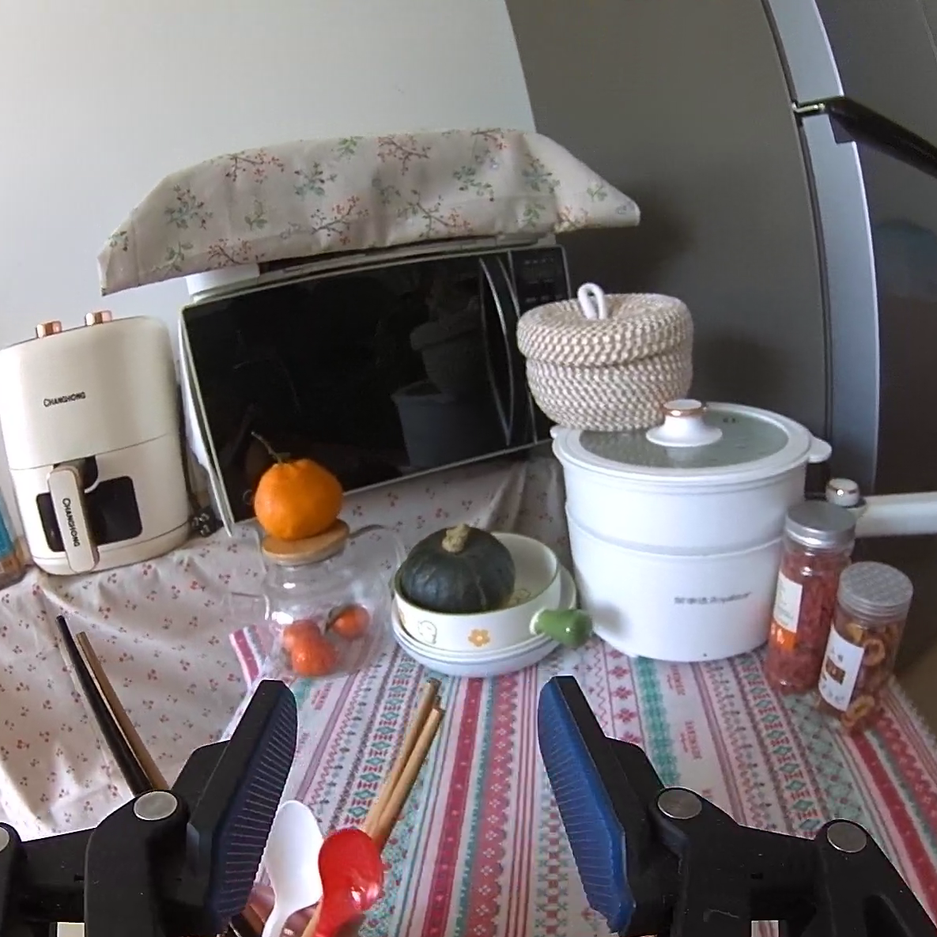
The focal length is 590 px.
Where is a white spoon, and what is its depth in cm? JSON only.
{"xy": [296, 836], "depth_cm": 21.7}
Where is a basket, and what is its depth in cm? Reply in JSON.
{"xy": [612, 358], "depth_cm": 45.1}
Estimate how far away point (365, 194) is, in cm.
53.2
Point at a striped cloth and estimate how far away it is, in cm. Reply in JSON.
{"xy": [476, 919], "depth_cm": 29.0}
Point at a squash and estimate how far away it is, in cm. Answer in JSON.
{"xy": [458, 568], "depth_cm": 49.8}
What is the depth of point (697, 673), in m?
0.45
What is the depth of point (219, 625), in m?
0.69
